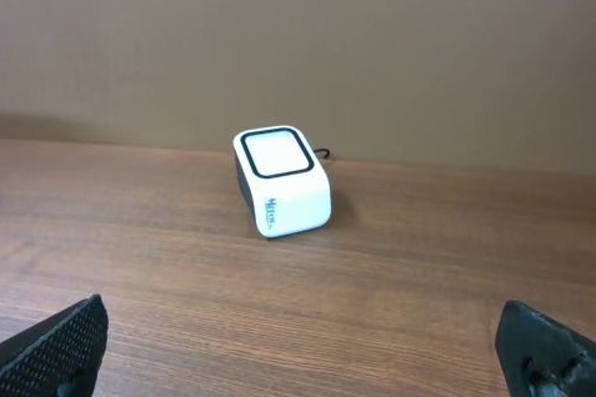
Q: How far does the TCP still need to travel forward to reach the level of the scanner?
(A) 8 cm
(B) 16 cm
(C) 33 cm
A: (C)
Q: In this wrist-cam shot, is the scanner on the left or the right side of the fingers?
(A) right
(B) left
A: (B)
